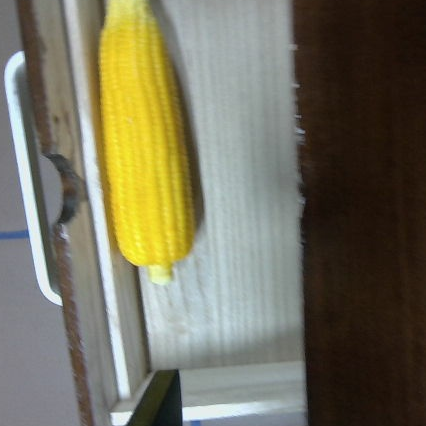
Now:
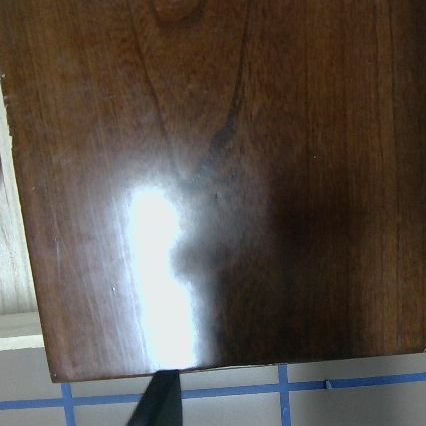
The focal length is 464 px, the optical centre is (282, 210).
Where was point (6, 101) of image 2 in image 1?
[302, 167]
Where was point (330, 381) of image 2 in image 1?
out of view
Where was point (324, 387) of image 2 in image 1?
out of view
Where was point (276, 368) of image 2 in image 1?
hidden
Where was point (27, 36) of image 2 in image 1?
[331, 97]
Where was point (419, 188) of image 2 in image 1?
out of view
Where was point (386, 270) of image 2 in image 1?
out of view
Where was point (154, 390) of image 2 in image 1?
on the gripper
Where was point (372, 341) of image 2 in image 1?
out of view
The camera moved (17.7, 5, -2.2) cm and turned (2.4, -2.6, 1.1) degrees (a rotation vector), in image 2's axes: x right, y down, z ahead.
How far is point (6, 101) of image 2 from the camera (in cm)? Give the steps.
In image 1: (302, 167)
Lens distortion: small
With the camera's turn undone = (302, 167) rotated by (-2.4, 2.6, -1.1) degrees = (322, 186)
Shift in x = 322 - 6 = 316 px
Pixels from centre = 322 - 282 = 40 px
Depth = (focal length * move right - pixels from centre * move ahead) / shift = (464 * 17.7 - 40 * (-2.2)) / 316 = (8212.8 - (-88)) / 316 = 8300.8 / 316 = 26.3 cm
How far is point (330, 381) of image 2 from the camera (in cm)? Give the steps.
In image 1: out of view, so can't triangulate
Depth by eye ≈ 51.9 cm
